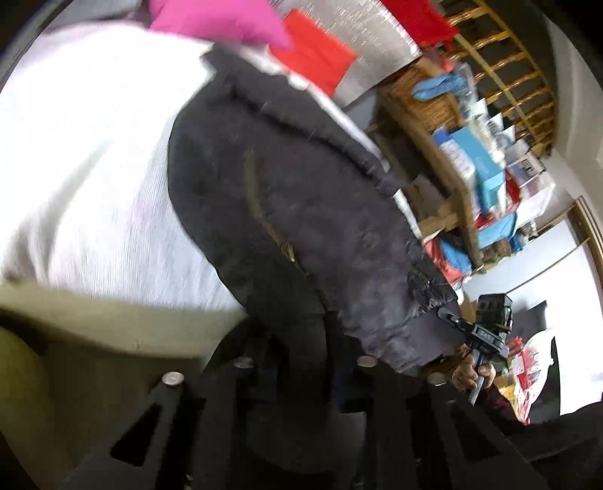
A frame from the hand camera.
camera-to-surface at (428, 145) minus camera-to-surface at (143, 132)? No need to be exact. Write numbers in words.
Fifty-nine centimetres
How much is the distance from the surface at (186, 241) to the surface at (435, 222)? No need to be exact. Write numbers in words.
Ninety-five centimetres
I need to know: is the surface at (186, 241) nearer the camera than the surface at (277, 175) is? Return a boolean.
True
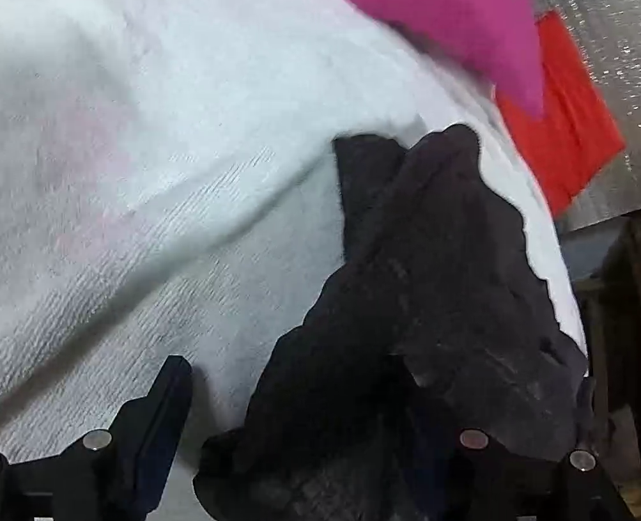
camera-to-surface at (529, 96) minus camera-to-surface at (243, 208)? No need to be exact. Write numbers in words.
Twenty-nine centimetres
How much is the distance from the surface at (243, 208) to the surface at (479, 413)? No need to be exact. Write numbers in words.
Fourteen centimetres
I need to know: is the surface at (151, 225) nearer the camera than the surface at (479, 407) is? Return a boolean.
True
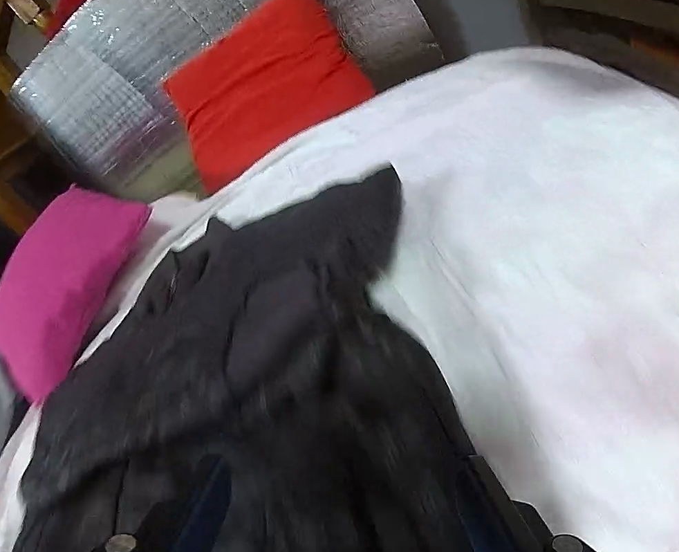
camera-to-surface at (58, 48) minus camera-to-surface at (507, 344)? No need to be exact. Write numbers in words.
Fifty-eight centimetres
How much is the distance from the surface at (475, 90) to the surface at (547, 51)? No need to be exact. Write numbers in words.
Thirteen centimetres
I need to know: is the surface at (426, 66) nearer the camera than the surface at (338, 90) is? Return a boolean.
False
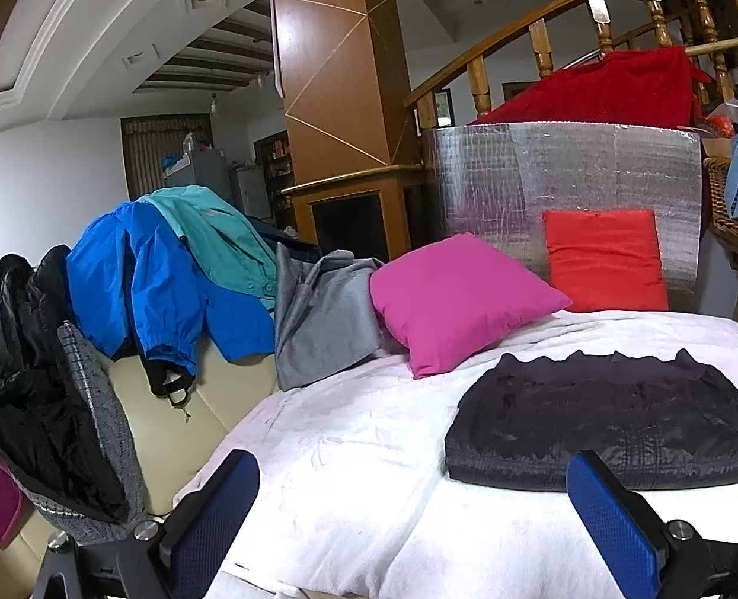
camera-to-surface at (451, 102) minus camera-to-surface at (103, 301)? No need to be exact. Write numbers in words.
Three hundred forty-five centimetres
How much is the distance from the surface at (103, 301) to the surface at (404, 594)? No need to be exact. Write numbers in words.
Sixty-nine centimetres
I need to know: is the surface at (404, 594) nearer the camera than the surface at (271, 279) is? Return a boolean.
True
